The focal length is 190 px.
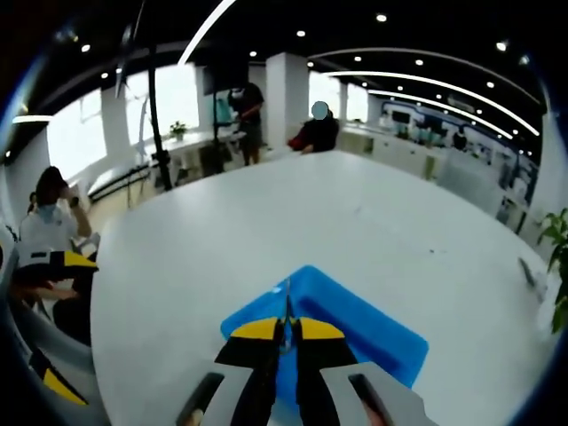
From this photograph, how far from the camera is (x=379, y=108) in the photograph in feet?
14.993

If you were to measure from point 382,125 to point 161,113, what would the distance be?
5454mm

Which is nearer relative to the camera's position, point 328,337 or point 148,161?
point 328,337

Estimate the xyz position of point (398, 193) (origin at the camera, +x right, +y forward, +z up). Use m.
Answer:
(0.364, 0.531, 0.107)

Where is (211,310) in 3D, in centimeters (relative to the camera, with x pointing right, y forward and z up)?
(-9.8, 21.6, -11.1)

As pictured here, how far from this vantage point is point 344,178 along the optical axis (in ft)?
1.986

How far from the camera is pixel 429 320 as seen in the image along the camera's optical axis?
0.183 meters

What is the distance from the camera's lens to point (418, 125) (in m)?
3.531

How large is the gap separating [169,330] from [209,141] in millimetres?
1965

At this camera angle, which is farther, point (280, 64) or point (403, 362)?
point (280, 64)

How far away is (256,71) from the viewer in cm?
332.4

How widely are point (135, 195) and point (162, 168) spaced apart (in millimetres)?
2823

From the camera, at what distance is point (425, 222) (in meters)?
0.390

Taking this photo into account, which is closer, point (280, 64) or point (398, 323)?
point (398, 323)

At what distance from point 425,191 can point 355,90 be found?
5714 mm

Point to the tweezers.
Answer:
(287, 306)

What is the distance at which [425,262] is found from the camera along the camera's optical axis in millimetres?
278

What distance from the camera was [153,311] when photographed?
19.8 cm

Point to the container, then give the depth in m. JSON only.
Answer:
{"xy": [374, 342], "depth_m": 0.164}
